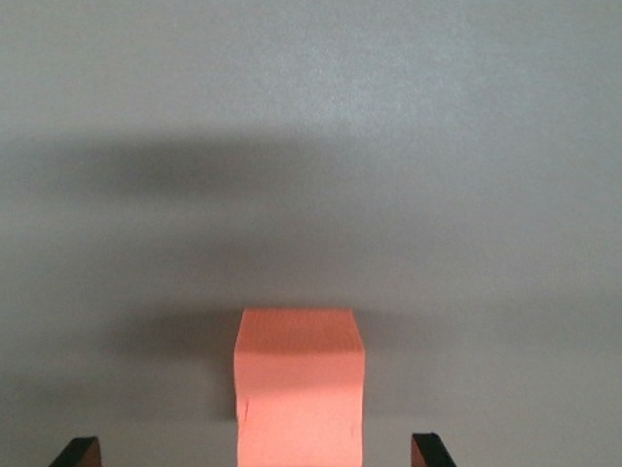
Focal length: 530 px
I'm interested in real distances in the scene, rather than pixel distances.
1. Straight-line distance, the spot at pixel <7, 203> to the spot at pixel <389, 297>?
That's roughly 8.3 inches.
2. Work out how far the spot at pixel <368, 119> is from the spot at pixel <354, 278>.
It comes to 3.3 inches.
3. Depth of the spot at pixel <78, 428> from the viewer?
About 11.8 inches.
